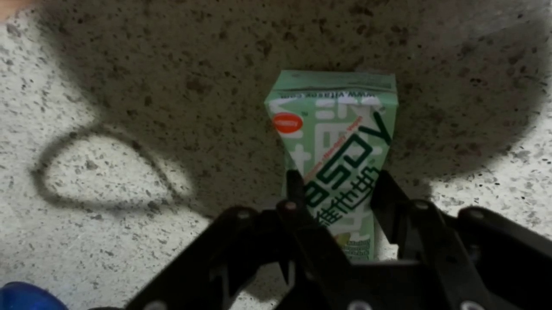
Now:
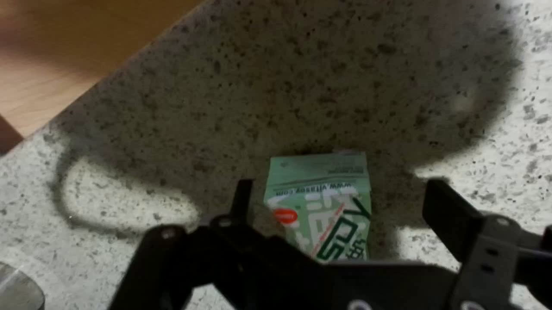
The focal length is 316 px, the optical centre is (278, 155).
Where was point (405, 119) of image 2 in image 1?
[449, 45]
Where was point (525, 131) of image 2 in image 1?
out of view
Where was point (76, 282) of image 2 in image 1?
[34, 218]
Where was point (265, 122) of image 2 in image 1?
[281, 33]
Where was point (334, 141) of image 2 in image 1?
[360, 67]
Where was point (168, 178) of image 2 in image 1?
[154, 97]
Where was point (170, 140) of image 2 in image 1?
[163, 46]
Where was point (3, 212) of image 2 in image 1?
out of view
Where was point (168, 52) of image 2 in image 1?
out of view
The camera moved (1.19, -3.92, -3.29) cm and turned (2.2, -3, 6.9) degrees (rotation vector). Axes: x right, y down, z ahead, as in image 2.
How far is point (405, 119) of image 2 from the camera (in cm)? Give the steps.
Match in image 1: (449, 45)
Lens distortion: small
With the camera's turn undone = (449, 45) rotated by (-2.2, 3, -6.9) degrees = (454, 35)
Shift in y = 35 − 119 = -84 px
Pixels from centre = 35 − 155 = -120 px
Depth = (focal length × move down − pixels from centre × move ahead) / shift = (316 × (-3.92) − (-120) × (-3.29)) / (-84) = (-1238.72 − 394.8) / (-84) = -1633.52 / (-84) = 19.4 cm
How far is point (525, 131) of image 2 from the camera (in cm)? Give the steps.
Match in image 1: out of view, so can't triangulate
Estimated depth ≈ 18.6 cm
